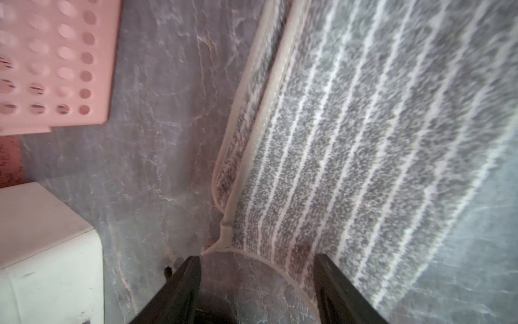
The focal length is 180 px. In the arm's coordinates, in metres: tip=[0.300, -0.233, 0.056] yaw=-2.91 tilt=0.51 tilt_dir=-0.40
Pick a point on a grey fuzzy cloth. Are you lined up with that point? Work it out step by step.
Grey fuzzy cloth: pixel (380, 134)
Going straight down, the gripper lands at: (282, 222)
Error right in the picture ~ 0.056 m
Error up in the picture ~ 0.062 m
Picture right, in the arm's axes = (cos(yaw), sin(yaw)) = (cos(-2.91), sin(-2.91)) = (-0.973, -0.230)
Picture up, in the arm's axes = (-sin(yaw), cos(yaw)) = (0.230, -0.973)
Move = error right * picture right + error up * picture up = 0.056 * (-0.973, -0.230) + 0.062 * (0.230, -0.973) = (-0.040, -0.073) m
New position = tip + move = (0.300, -0.233) + (-0.040, -0.073) = (0.260, -0.306) m
Distance to move = sqrt((-0.040)**2 + (-0.073)**2) = 0.083 m
Lined up (within 0.02 m)? 0.083 >= 0.02, so no
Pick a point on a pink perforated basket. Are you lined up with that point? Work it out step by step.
Pink perforated basket: pixel (58, 36)
Going straight down, the gripper lands at: (282, 222)
Error right in the picture ~ -0.162 m
Error up in the picture ~ 0.129 m
Picture right, in the arm's axes = (cos(yaw), sin(yaw)) = (cos(-2.91), sin(-2.91)) = (-0.973, -0.230)
Picture up, in the arm's axes = (-sin(yaw), cos(yaw)) = (0.230, -0.973)
Move = error right * picture right + error up * picture up = -0.162 * (-0.973, -0.230) + 0.129 * (0.230, -0.973) = (0.187, -0.088) m
New position = tip + move = (0.300, -0.233) + (0.187, -0.088) = (0.487, -0.321) m
Distance to move = sqrt(0.187**2 + (-0.088)**2) = 0.207 m
Lined up (within 0.02 m)? 0.207 >= 0.02, so no
